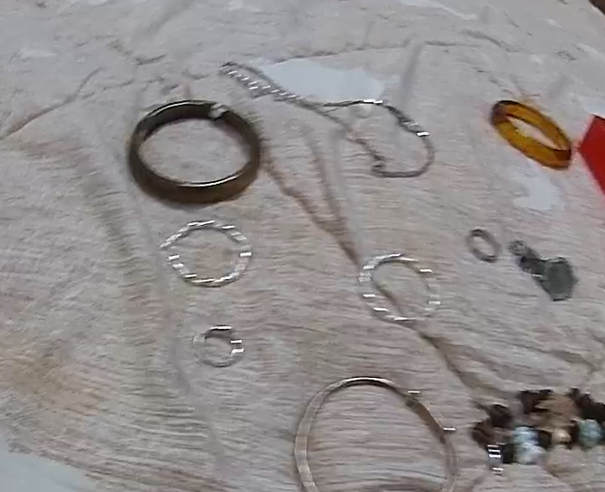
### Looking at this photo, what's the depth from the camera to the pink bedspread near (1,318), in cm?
20.3cm

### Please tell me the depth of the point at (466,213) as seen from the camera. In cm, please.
30.7cm

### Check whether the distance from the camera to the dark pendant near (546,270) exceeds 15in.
no

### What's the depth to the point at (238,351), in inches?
8.6in

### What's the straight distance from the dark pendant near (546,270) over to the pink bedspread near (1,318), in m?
0.291m

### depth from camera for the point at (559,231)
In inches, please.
12.7in

